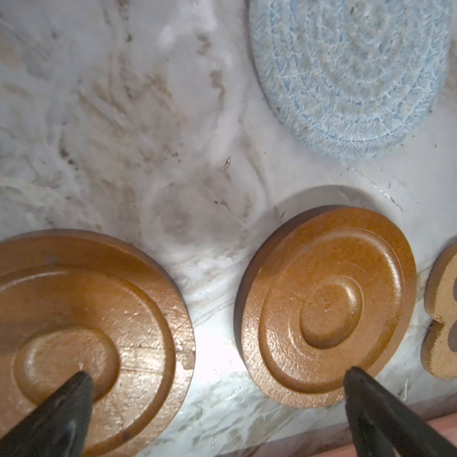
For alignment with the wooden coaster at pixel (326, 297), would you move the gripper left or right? I'm going with right.
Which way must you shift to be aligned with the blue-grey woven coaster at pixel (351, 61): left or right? Right, I think.
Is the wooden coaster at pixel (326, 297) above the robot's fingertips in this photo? Yes.
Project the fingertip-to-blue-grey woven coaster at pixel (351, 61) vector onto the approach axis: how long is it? The blue-grey woven coaster at pixel (351, 61) is 8 cm ahead.
